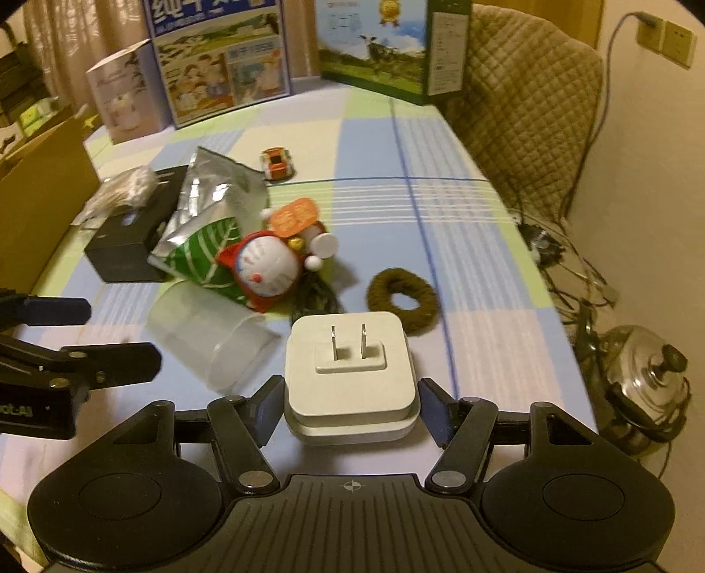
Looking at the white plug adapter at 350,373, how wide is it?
About 5 centimetres

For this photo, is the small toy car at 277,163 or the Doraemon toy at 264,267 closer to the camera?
The Doraemon toy

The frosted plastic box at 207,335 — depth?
About 18 centimetres

